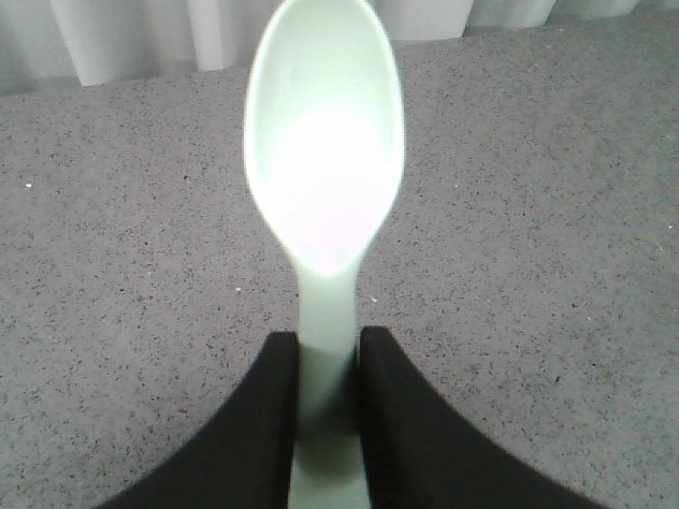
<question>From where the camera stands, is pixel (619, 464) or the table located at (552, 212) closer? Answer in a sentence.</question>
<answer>Between pixel (619, 464) and the table located at (552, 212), the one closer to the camera is pixel (619, 464).</answer>
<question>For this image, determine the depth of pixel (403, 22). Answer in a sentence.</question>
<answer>From the look of it, pixel (403, 22) is 61.6 cm from the camera.</answer>
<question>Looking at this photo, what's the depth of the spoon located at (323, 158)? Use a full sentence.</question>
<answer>The camera's distance to the spoon located at (323, 158) comes out to 14.0 cm.</answer>
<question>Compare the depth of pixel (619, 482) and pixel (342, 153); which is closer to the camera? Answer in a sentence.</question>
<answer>Measured from the camera, the closer of pixel (619, 482) and pixel (342, 153) is pixel (342, 153).</answer>
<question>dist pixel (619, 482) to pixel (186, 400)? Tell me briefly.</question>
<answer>From pixel (619, 482) to pixel (186, 400) it is 31.4 cm.</answer>
